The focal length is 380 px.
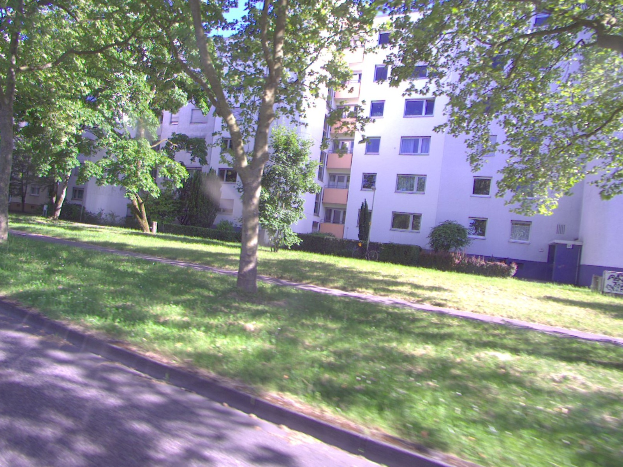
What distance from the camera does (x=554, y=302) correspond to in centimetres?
1367

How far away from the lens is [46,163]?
23.5 metres

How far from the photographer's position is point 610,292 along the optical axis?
52.1 ft

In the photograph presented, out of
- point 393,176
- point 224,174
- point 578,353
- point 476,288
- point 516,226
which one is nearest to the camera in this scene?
point 578,353

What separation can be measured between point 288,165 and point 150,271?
1173 cm

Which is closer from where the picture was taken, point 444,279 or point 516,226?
point 444,279

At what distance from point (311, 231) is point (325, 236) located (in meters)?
4.61

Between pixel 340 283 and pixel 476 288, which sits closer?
pixel 340 283

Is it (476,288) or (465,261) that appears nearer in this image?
(476,288)

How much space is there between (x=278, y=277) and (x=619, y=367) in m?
9.60

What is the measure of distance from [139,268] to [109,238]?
1005 cm

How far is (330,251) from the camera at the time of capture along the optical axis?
25667 millimetres

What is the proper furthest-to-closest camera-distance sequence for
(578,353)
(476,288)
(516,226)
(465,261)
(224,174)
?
(224,174) → (516,226) → (465,261) → (476,288) → (578,353)

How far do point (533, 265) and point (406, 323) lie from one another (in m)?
21.2

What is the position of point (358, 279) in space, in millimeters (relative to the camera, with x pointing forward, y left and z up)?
(14283, -1724, -1646)

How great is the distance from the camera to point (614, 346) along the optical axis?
28.0 ft

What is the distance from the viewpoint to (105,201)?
37.0 m

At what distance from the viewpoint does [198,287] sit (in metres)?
9.18

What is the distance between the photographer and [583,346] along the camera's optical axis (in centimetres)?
793

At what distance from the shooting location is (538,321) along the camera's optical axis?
10.8 m

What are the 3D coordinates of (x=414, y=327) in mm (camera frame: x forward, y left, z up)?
(7479, -2004, -1771)

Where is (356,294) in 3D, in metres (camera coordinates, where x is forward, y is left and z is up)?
(12.07, -1.40, -1.84)

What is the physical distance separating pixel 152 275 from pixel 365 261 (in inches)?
512
